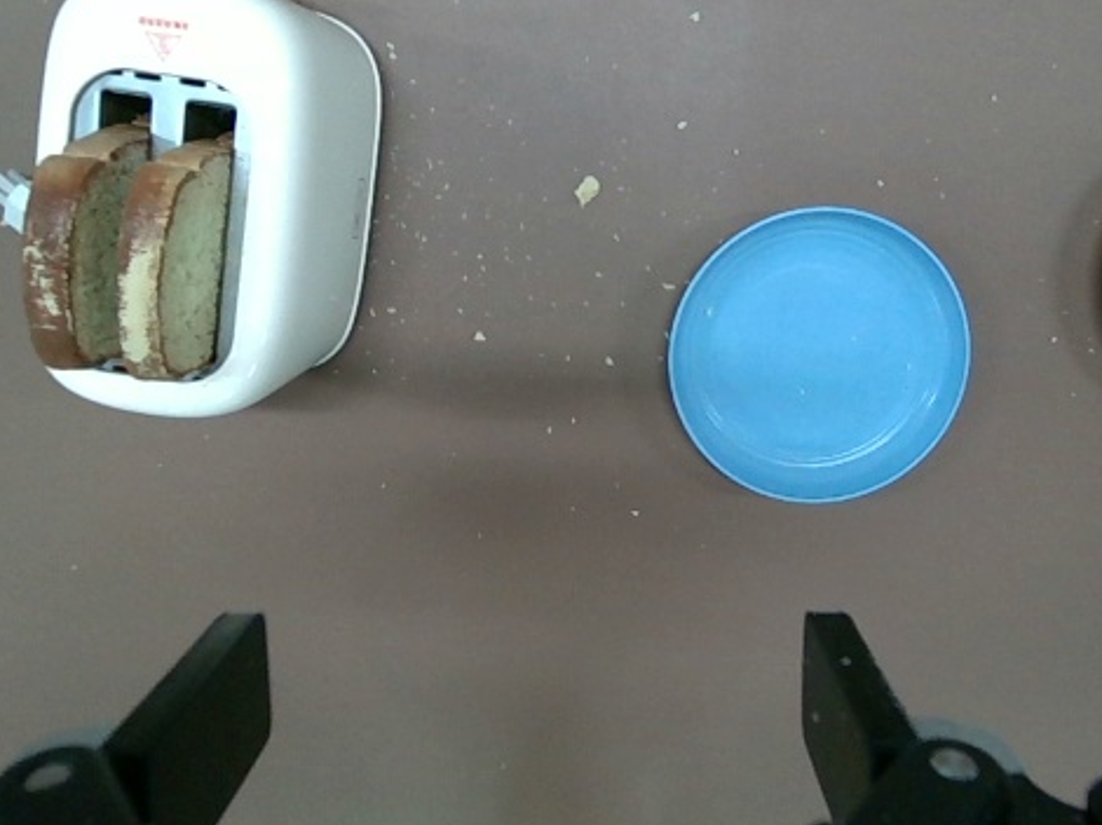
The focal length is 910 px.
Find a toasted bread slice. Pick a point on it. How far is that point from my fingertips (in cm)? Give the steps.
Where the fingertips would meet: at (539, 631), depth ≈ 16.4 cm
Toasted bread slice: at (80, 186), depth ≈ 38.4 cm
Ahead = object depth − fingertip depth = 38.4 − 16.4 = 22.0 cm
Right of the fingertips ≈ -20.9 cm
Down from the fingertips ≈ -10.6 cm
Straight-line distance = √(ahead² + right² + down²) = √(22.0² + (-20.9)² + (-10.6)²) = 32.1 cm
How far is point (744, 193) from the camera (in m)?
0.60
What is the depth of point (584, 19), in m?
0.59
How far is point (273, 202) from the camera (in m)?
0.45
